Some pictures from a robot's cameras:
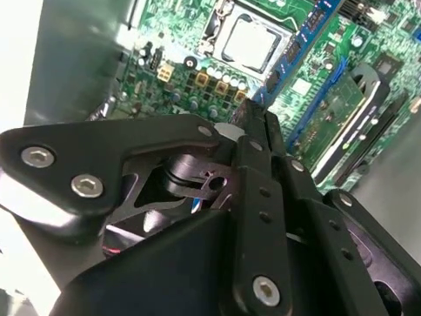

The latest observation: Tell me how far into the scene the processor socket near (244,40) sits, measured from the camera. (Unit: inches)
10.6 in.
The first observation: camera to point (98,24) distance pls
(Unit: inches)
8.5 in.
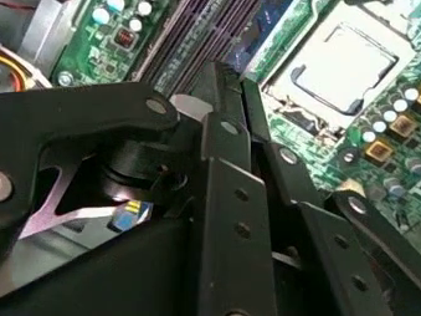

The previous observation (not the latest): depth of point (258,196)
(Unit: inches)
3.6 in.
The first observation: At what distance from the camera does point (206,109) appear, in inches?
12.3 in.
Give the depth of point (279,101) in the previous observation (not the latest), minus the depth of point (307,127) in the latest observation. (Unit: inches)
1.8 in.
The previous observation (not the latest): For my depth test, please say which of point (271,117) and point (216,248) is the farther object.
Point (271,117).
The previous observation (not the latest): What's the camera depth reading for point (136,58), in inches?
11.6 in.
